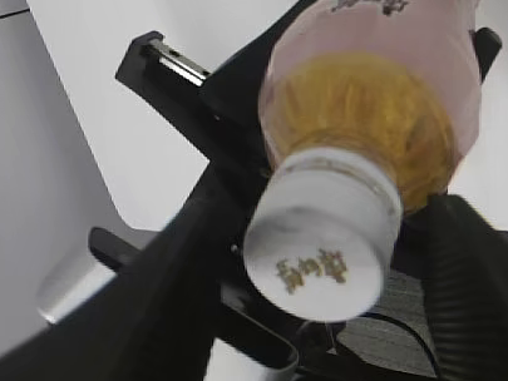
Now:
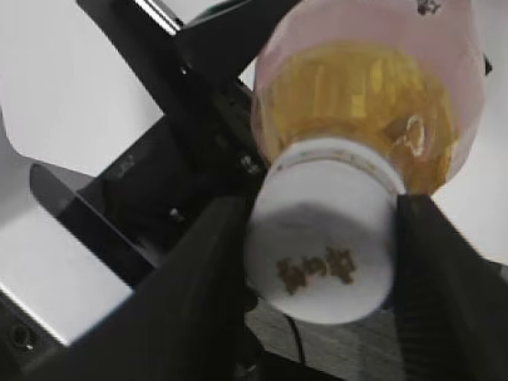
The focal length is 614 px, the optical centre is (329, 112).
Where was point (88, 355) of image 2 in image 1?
on the gripper
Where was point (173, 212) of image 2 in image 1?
[234, 248]
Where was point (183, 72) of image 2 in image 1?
[217, 118]
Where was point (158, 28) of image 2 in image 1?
[187, 82]
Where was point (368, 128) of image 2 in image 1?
[353, 133]
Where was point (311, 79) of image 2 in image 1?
[300, 96]
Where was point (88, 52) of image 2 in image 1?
hidden
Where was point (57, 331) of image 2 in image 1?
hidden
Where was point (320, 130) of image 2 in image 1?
[312, 141]
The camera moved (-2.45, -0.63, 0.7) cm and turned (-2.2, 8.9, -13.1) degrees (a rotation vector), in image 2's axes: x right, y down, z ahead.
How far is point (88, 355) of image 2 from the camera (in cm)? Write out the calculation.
In image 1: it moves with the camera, so can't triangulate
Estimated depth ≈ 7.0 cm
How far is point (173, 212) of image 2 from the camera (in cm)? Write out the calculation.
In image 1: (234, 248)
Lens distortion: small
With the camera's turn undone = (234, 248) rotated by (2.2, -8.9, 13.1) degrees = (108, 192)
Disparity in x = 108 - 173 = -65 px
Pixels from centre = 108 - 329 = -221 px
Depth = (focal length × move right - pixels from centre × move ahead) / disparity = (614 × (-2.45) - (-221) × 0.7) / (-65) = (-1504.3 - (-154.7)) / (-65) = -1349.6 / (-65) = 20.8 cm
